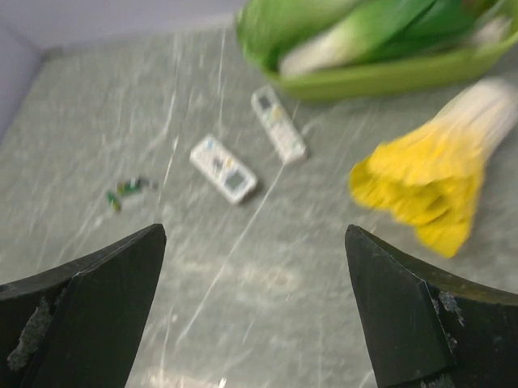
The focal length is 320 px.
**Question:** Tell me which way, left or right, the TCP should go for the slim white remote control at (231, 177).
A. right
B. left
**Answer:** B

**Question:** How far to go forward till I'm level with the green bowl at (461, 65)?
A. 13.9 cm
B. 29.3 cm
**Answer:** B

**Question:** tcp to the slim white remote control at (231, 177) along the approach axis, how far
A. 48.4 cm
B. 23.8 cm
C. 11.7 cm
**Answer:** B

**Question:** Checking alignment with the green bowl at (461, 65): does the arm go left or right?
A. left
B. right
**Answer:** B

